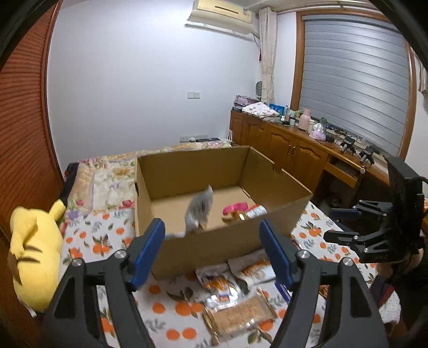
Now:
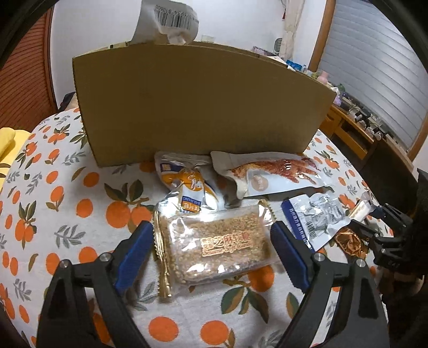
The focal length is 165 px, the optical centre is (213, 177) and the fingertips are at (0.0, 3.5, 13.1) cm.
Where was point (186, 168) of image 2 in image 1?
[216, 276]
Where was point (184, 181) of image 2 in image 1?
[217, 286]
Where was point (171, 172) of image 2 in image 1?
[209, 281]
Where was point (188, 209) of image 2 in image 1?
[223, 300]
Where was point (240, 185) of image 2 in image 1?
[248, 281]
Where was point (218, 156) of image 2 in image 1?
[233, 263]
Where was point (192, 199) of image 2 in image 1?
[224, 295]
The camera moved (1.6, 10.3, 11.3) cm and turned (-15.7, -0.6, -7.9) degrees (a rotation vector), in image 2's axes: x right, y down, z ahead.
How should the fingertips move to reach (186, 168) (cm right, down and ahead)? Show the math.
In image 1: (216, 276)
Lens distortion: too large to triangulate
Estimated depth ≈ 16.1 cm
Right of the camera = (x − centre x) × depth ÷ focal length = (186 − 213) × 16.1 ÷ 165 = -2.6 cm
Down from the camera = (y − centre y) × depth ÷ focal length = (168 − 177) × 16.1 ÷ 165 = -0.9 cm
Offset = (right, down, depth) − fingertips = (-2.6, -0.9, 16.1) − (0.0, 3.5, 13.1) = (-2.6, -4.4, 3.0) cm
Between the fingers? no
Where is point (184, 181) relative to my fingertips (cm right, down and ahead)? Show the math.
In image 1: (217, 286)
Lens distortion: too large to triangulate
Estimated depth ≈ 14.3 cm
Right of the camera = (x − centre x) × depth ÷ focal length = (184 − 213) × 14.3 ÷ 165 = -2.5 cm
Down from the camera = (y − centre y) × depth ÷ focal length = (181 − 177) × 14.3 ÷ 165 = 0.3 cm
Offset = (right, down, depth) − fingertips = (-2.5, 0.3, 14.3) − (0.0, 3.5, 13.1) = (-2.5, -3.2, 1.2) cm
Between the fingers? no
